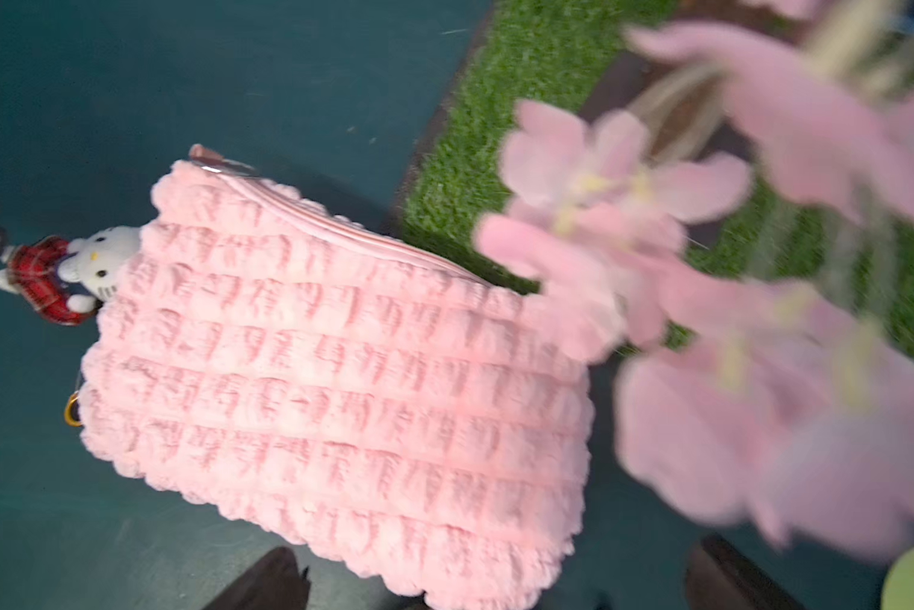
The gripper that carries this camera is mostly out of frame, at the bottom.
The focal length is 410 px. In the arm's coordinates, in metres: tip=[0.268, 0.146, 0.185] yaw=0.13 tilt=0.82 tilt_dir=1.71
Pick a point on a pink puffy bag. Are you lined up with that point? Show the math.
Pink puffy bag: at (318, 383)
Spot straight below the gripper: (496, 541)
Offset right in the image ≈ -0.096 m
Offset up in the image ≈ 0.073 m
Image right, in the arm's axes = (cos(yaw), sin(yaw)) = (cos(0.13), sin(0.13)) = (0.992, 0.130)
Image up, in the arm's axes = (-sin(yaw), cos(yaw)) = (-0.130, 0.992)
Move = offset right * image right + offset up * image up = -0.096 * (0.992, 0.130) + 0.073 * (-0.130, 0.992) = (-0.105, 0.060) m
Goal = tip + move = (0.268, 0.146) + (-0.105, 0.060) = (0.163, 0.206) m
Length of the move = sqrt((-0.105)^2 + 0.060^2) = 0.121 m
Lined up (within 0.02 m)? 0.121 >= 0.02, so no
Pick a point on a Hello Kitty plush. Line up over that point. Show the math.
Hello Kitty plush: at (61, 275)
Spot straight below the gripper: (496, 541)
Offset right in the image ≈ -0.295 m
Offset up in the image ≈ 0.151 m
Image right, in the arm's axes = (cos(yaw), sin(yaw)) = (cos(0.13), sin(0.13)) = (0.992, 0.130)
Image up, in the arm's axes = (-sin(yaw), cos(yaw)) = (-0.130, 0.992)
Move = offset right * image right + offset up * image up = -0.295 * (0.992, 0.130) + 0.151 * (-0.130, 0.992) = (-0.312, 0.111) m
Goal = tip + move = (0.268, 0.146) + (-0.312, 0.111) = (-0.044, 0.257) m
Length of the move = sqrt((-0.312)^2 + 0.111^2) = 0.331 m
Already lined up (within 0.02 m)? 0.331 >= 0.02, so no
